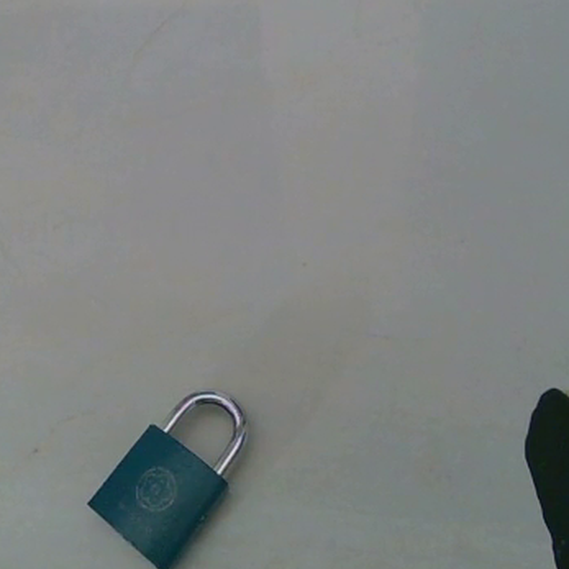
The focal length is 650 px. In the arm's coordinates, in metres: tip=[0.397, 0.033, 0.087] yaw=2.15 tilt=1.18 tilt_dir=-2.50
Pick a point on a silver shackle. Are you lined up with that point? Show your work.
Silver shackle: at (210, 397)
Going straight down, the gripper lands at: (257, 543)
Gap right in the picture ≈ -0.011 m
Gap up in the picture ≈ 0.035 m
Picture right, in the arm's axes = (cos(yaw), sin(yaw)) = (cos(2.15), sin(2.15)) = (-0.547, 0.837)
Picture up, in the arm's axes = (-sin(yaw), cos(yaw)) = (-0.837, -0.547)
Move = gap right · picture right + gap up · picture up = -0.011 · (-0.547, 0.837) + 0.035 · (-0.837, -0.547) = (-0.023, -0.028) m
Target = tip + move = (0.397, 0.033) + (-0.023, -0.028) = (0.374, 0.005) m
Length of the move = √((-0.023)² + (-0.028)²) = 0.036 m
Lined up (within 0.02 m)? 0.036 ≥ 0.02, so no
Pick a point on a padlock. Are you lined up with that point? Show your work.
Padlock: at (159, 496)
Going straight down, the gripper lands at: (257, 543)
Gap right in the picture ≈ -0.021 m
Gap up in the picture ≈ 0.008 m
Picture right, in the arm's axes = (cos(yaw), sin(yaw)) = (cos(2.15), sin(2.15)) = (-0.547, 0.837)
Picture up, in the arm's axes = (-sin(yaw), cos(yaw)) = (-0.837, -0.547)
Move = gap right · picture right + gap up · picture up = -0.021 · (-0.547, 0.837) + 0.008 · (-0.837, -0.547) = (0.005, -0.022) m
Target = tip + move = (0.397, 0.033) + (0.005, -0.022) = (0.402, 0.011) m
Length of the move = √(0.005² + (-0.022)²) = 0.023 m
Lined up (within 0.02 m)? 0.023 ≥ 0.02, so no
